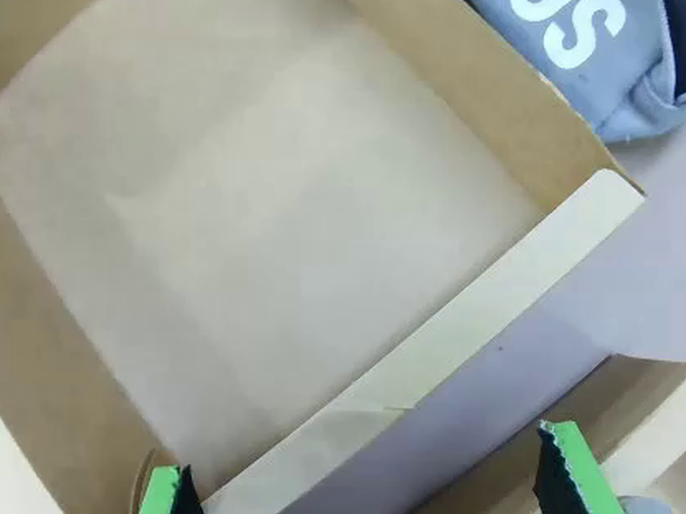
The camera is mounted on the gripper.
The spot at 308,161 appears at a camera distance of 251mm.
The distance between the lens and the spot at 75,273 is 255mm.
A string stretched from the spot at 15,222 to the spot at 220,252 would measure 109mm.
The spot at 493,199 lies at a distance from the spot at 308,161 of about 79mm.
